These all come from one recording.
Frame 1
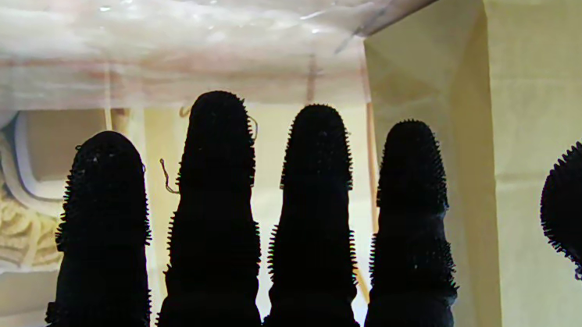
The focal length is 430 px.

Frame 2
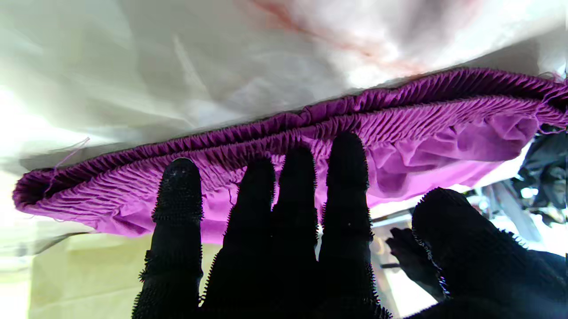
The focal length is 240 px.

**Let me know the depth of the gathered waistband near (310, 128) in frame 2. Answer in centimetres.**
Roughly 11.7 centimetres.

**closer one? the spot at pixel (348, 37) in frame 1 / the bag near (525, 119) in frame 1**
The bag near (525, 119) in frame 1.

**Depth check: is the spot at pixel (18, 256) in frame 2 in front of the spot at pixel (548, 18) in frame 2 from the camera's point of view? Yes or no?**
No.

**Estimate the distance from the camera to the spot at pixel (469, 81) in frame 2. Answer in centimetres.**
Roughly 12.0 centimetres.

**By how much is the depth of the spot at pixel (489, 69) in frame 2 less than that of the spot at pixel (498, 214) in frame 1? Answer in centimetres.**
9.8 centimetres.

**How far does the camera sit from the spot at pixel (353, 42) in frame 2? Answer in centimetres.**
Roughly 8.6 centimetres.

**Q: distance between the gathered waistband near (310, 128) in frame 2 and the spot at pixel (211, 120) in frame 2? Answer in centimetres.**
Roughly 4.6 centimetres.

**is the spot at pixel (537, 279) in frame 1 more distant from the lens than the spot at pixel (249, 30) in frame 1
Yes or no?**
No.

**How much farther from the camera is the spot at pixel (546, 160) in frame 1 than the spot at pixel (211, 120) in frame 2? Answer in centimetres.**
11.5 centimetres.

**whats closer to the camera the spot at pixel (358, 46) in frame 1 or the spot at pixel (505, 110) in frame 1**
The spot at pixel (505, 110) in frame 1.

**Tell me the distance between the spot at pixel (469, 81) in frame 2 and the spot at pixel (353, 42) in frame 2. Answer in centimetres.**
Roughly 7.7 centimetres.

